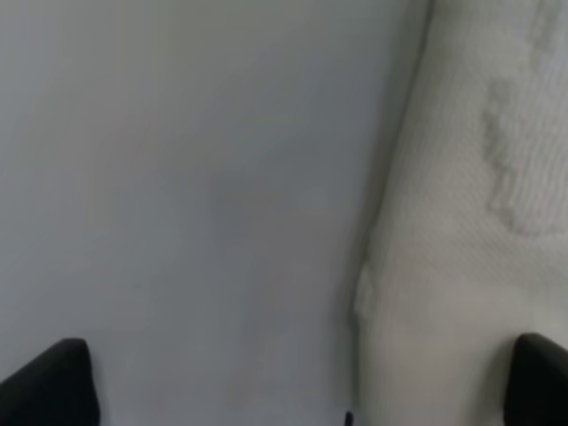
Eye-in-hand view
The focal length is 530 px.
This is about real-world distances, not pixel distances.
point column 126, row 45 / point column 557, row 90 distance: 7.9 cm
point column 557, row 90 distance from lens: 9.7 cm
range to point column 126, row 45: 10.1 cm
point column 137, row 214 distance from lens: 11.1 cm
